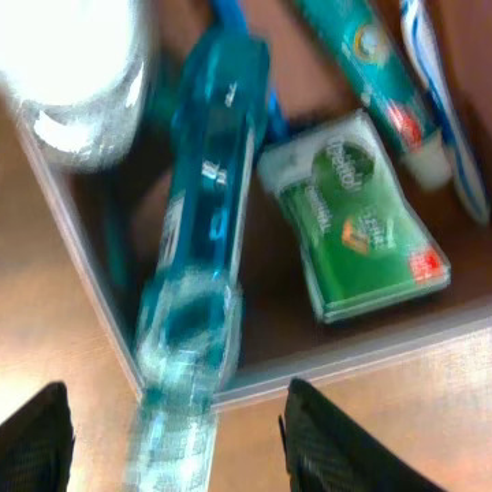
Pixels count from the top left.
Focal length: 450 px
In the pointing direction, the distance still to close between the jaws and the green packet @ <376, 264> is 0.099 m.
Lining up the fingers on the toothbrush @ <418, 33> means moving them 0.115 m to the right and 0.071 m up.
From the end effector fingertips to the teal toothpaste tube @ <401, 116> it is 0.193 m.
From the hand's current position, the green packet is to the right.
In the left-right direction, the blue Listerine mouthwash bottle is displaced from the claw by 0.003 m to the right.
